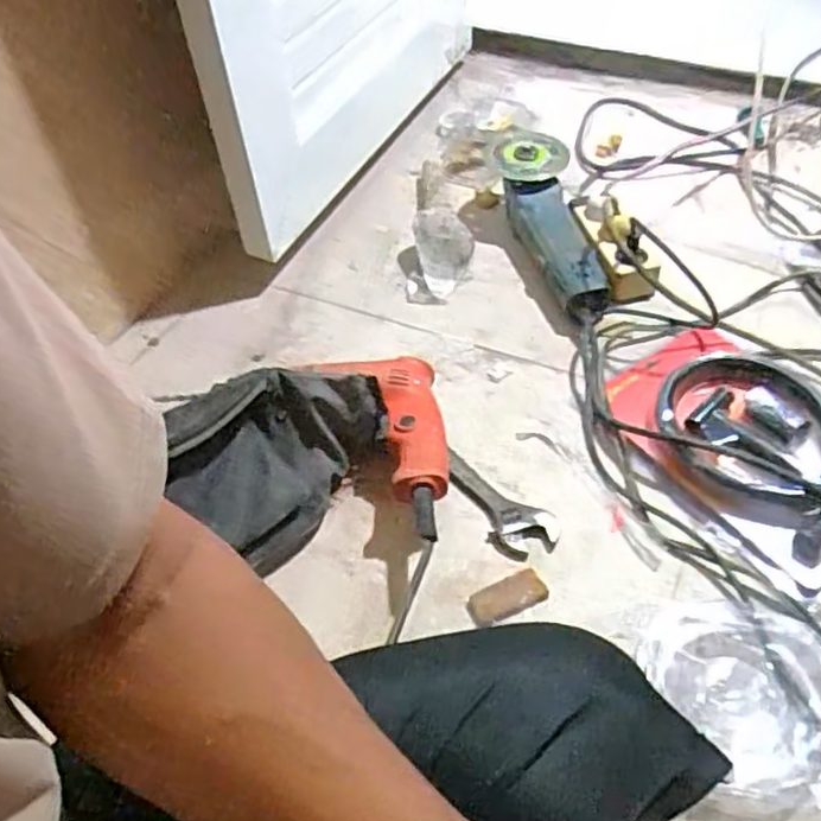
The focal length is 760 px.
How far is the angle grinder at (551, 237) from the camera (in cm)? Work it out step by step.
Edge pixels: (521, 130), (580, 322)
True size ≈ 23.7 cm
Apparent size = √((580 − 521)² + (322 − 130)²) = 201 px
Distance = focal length × true size / apparent size = 760 × 23.7 / 201 = 89.6 cm
